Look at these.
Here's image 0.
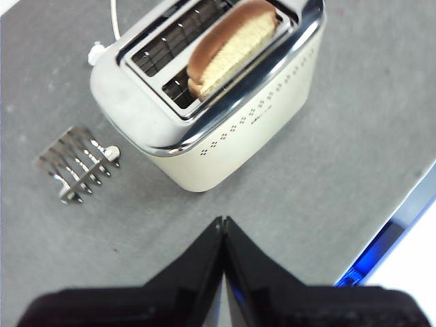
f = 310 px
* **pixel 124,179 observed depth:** 48.0 cm
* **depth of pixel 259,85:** 29.9 cm
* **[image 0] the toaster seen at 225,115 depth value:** 29.2 cm
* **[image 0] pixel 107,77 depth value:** 31.6 cm
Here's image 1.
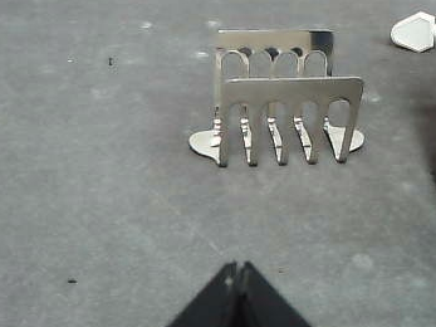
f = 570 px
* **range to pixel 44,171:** 34.2 cm
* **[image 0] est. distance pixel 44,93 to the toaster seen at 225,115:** 42.0 cm
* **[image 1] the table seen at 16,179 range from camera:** 33.6 cm
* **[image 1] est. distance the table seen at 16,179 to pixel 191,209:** 10.5 cm
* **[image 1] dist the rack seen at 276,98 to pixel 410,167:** 10.2 cm
